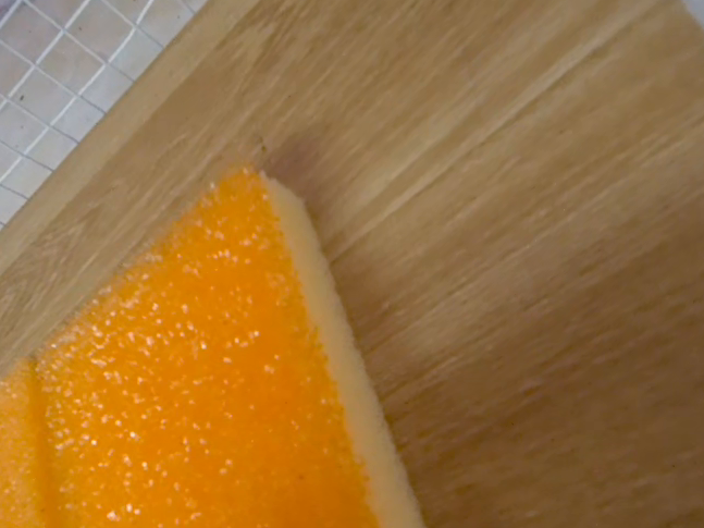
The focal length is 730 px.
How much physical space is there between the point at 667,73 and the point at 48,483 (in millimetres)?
141

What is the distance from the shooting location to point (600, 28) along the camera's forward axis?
13.8 centimetres

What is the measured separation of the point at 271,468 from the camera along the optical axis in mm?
121

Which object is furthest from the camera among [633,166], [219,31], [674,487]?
[219,31]

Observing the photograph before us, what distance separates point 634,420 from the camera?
0.360ft

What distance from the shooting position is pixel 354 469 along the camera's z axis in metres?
0.114

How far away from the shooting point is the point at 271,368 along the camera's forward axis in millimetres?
128

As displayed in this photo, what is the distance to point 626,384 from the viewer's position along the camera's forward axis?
0.113m

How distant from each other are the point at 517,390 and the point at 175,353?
0.217 ft

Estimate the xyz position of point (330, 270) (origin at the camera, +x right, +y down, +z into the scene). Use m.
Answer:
(-0.005, 0.002, 0.154)

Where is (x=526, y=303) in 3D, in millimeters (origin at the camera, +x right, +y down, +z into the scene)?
(29, 7, 127)

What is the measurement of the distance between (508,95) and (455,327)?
4.2 centimetres

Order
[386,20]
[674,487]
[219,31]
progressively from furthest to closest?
[219,31] > [386,20] > [674,487]

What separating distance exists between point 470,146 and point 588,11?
0.093 feet

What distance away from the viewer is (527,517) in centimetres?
11.3

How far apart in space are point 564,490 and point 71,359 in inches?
4.33

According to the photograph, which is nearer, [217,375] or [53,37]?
[217,375]

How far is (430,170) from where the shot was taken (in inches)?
5.85

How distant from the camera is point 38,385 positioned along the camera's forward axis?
0.167 metres

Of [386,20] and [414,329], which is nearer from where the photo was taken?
[414,329]

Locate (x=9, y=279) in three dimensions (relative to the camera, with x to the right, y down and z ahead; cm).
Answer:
(-10.9, 0.6, 23.0)

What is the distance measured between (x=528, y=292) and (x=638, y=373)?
0.076 ft

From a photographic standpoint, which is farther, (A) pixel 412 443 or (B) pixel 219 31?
(B) pixel 219 31
